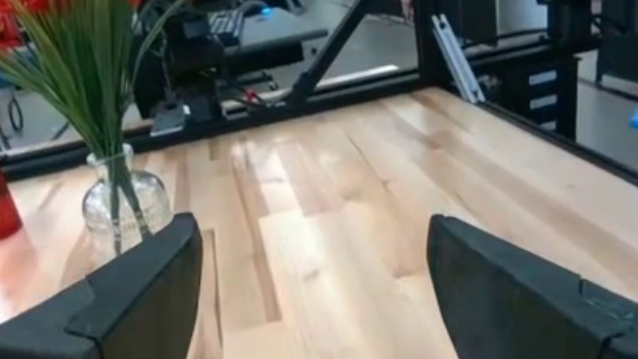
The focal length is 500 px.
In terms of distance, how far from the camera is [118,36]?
11.77 inches

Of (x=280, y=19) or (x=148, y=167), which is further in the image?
(x=280, y=19)

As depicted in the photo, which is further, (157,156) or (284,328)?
(157,156)

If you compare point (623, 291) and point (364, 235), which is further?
point (364, 235)

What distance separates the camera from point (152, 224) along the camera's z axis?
0.369 meters

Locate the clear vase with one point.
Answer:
[120, 202]

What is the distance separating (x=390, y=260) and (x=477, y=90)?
1.260 feet

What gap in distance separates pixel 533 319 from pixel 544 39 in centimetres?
89.7

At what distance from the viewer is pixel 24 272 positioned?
0.463 metres

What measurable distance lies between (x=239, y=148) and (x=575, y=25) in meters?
0.574

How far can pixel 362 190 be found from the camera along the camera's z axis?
20.20 inches

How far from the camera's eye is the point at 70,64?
0.296m

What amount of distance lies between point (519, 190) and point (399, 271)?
0.156 metres

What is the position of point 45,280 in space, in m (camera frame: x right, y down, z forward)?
(-0.252, 0.093, 0.446)

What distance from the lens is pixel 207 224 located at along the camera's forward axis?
49.4cm

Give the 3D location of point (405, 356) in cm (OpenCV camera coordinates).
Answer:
(5.1, 10.6, 31.5)

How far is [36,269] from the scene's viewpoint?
46.5cm

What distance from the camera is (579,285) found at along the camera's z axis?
0.077 metres
